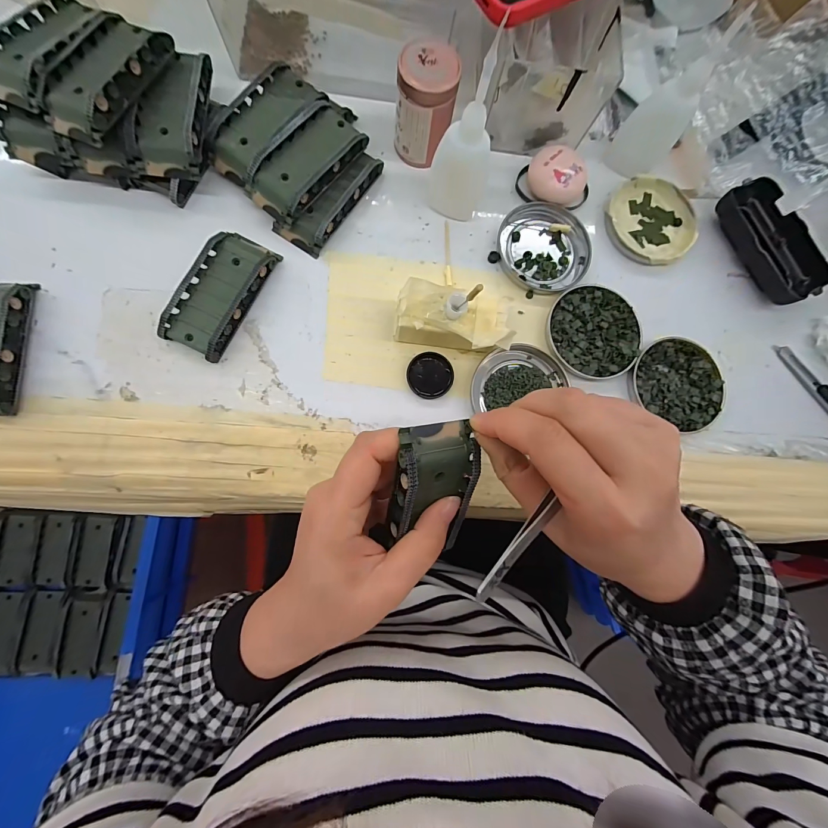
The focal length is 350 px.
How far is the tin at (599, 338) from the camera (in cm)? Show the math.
Opposite edges: (594, 285), (594, 380)
Real size ≈ 7.9 cm
Size in the image = 380 − 285 = 95 px
Depth = focal length × real size ÷ size in the image = 350 × 7.9 ÷ 95 = 29.1 cm
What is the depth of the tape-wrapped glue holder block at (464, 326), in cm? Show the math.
Opposite edges: (396, 313), (514, 331)
Real size ≈ 9.0 cm
Size in the image = √((514 − 396)² + (331 − 313)²) = 119 px
Depth = focal length × real size ÷ size in the image = 350 × 9.0 ÷ 119 = 26.5 cm
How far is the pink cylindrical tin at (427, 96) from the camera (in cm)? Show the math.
Opposite edges: (429, 39), (425, 168)
Real size ≈ 10.0 cm
Size in the image = √((429 − 425)² + (168 − 39)²) = 129 px
Depth = focal length × real size ÷ size in the image = 350 × 10.0 ÷ 129 = 27.1 cm
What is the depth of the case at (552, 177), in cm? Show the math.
Opposite edges: (515, 182), (587, 183)
Real size ≈ 6.1 cm
Size in the image = √((587 − 515)² + (183 − 182)²) = 72 px
Depth = focal length × real size ÷ size in the image = 350 × 6.1 ÷ 72 = 29.7 cm
